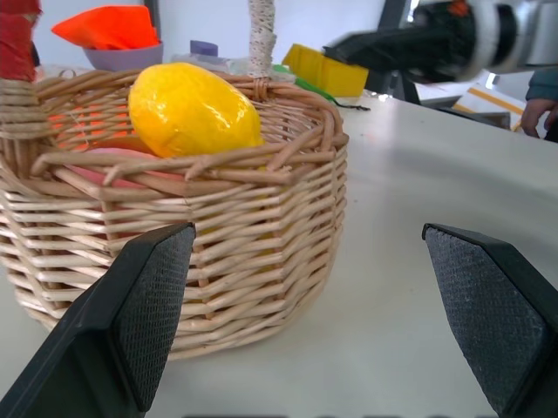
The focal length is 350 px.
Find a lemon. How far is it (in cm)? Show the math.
Location: (193, 108)
Endpoints: (129, 113), (251, 103)
Size in the image = sqrt((251 - 129)**2 + (113 - 103)**2) = 122 px
Real size ~ 6.2 cm
Depth = focal length * real size / size in the image = 350 * 6.2 / 122 = 17.8 cm
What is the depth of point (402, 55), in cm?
25.8
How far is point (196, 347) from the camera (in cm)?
16.3
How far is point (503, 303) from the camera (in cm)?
6.7
